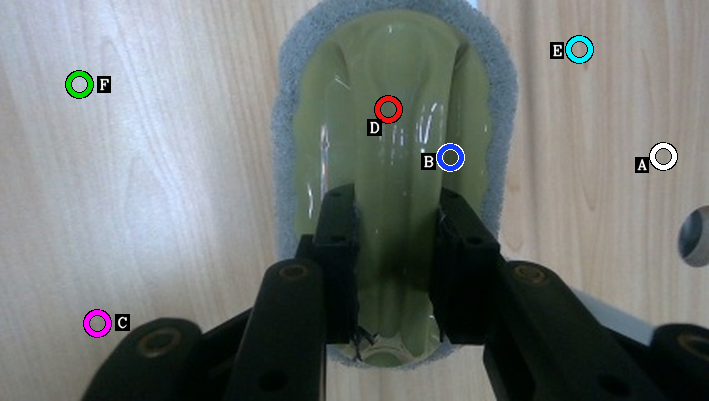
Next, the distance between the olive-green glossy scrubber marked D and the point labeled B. 28 mm
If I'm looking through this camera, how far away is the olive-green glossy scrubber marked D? 90 mm
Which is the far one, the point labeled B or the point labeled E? the point labeled E
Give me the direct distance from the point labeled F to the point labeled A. 374 mm
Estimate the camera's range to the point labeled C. 198 mm
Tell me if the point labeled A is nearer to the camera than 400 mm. yep
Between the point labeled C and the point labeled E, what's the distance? 334 mm
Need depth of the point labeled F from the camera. 178 mm
